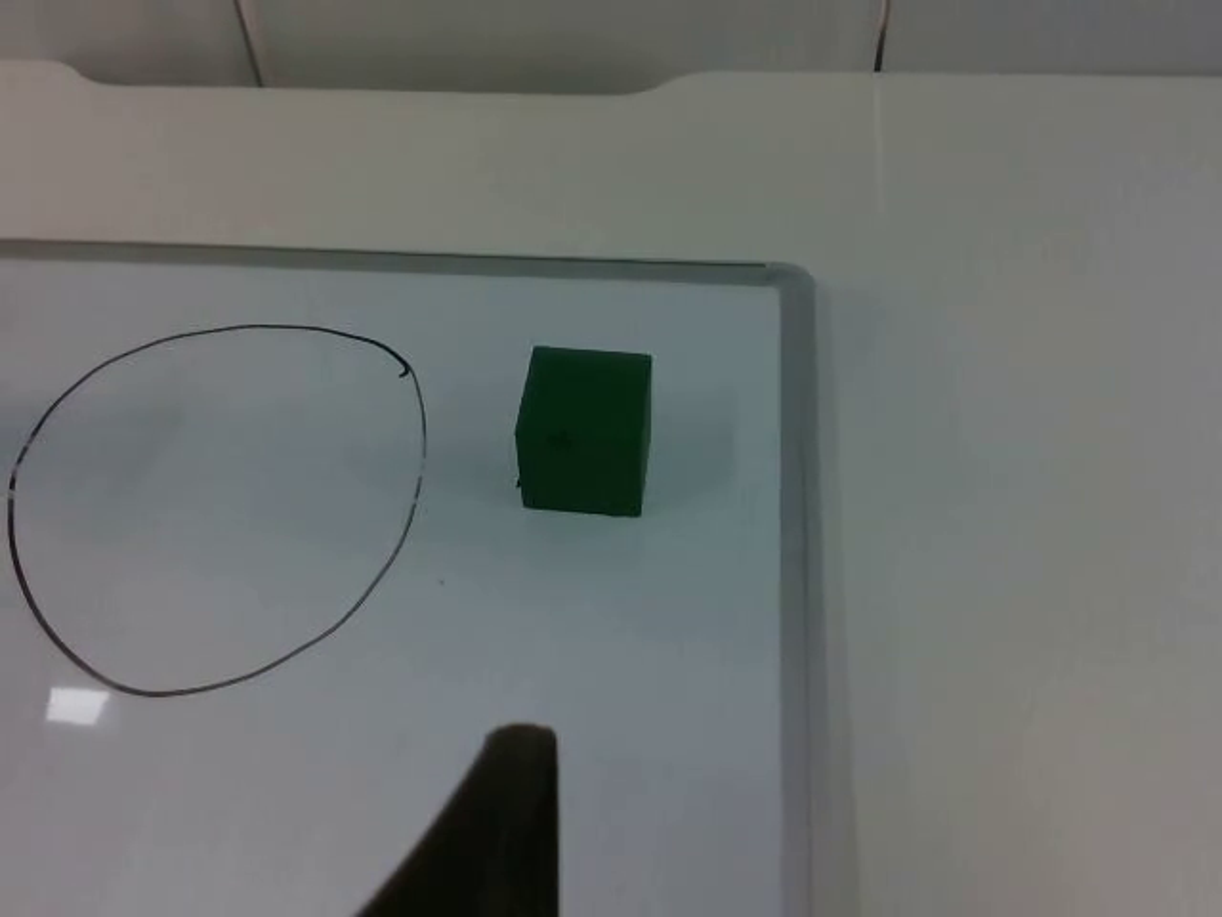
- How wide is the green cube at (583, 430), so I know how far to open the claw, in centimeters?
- My estimate is 5.2 cm.
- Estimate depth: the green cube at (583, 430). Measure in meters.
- Its depth is about 0.449 m.
